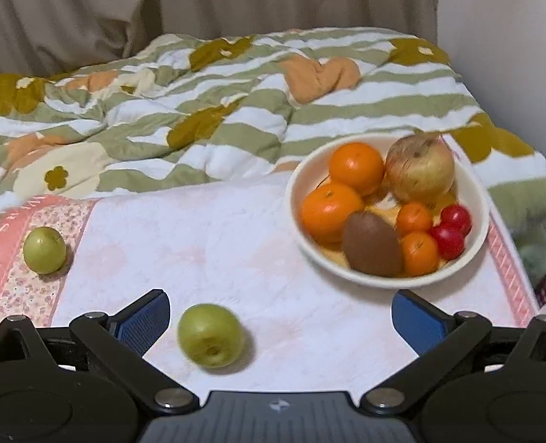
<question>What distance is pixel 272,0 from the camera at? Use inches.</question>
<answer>From the lens, pixel 272,0 is about 47.8 inches away.</answer>
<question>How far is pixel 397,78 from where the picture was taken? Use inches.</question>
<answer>Along the camera's viewing axis, pixel 397,78 is 33.8 inches out.</answer>
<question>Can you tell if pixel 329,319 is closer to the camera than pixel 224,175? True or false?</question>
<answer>true</answer>
